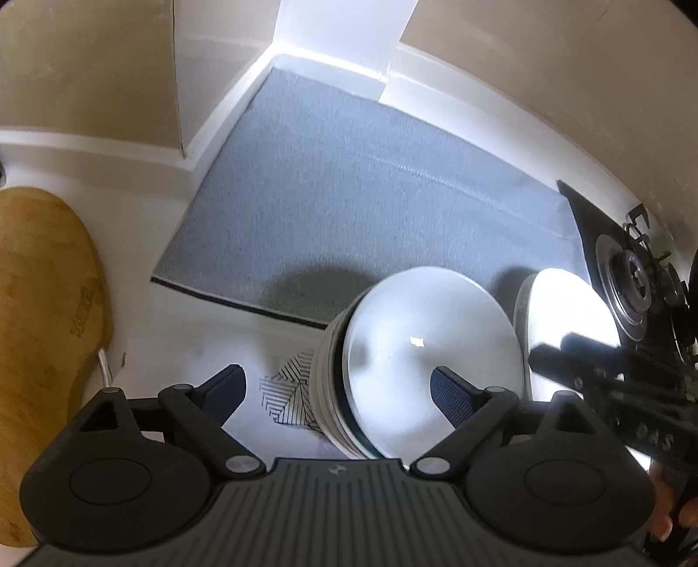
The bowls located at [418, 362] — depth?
181 mm

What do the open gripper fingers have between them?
A stack of dishes

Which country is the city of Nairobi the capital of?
Nairobi is the capital of Kenya.

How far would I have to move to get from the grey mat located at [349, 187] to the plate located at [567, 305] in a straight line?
272 mm

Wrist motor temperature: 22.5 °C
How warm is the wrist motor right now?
The wrist motor is at 22.5 °C.

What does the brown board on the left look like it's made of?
Wood

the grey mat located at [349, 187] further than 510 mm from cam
No

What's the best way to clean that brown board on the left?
Wash by hand and dry well

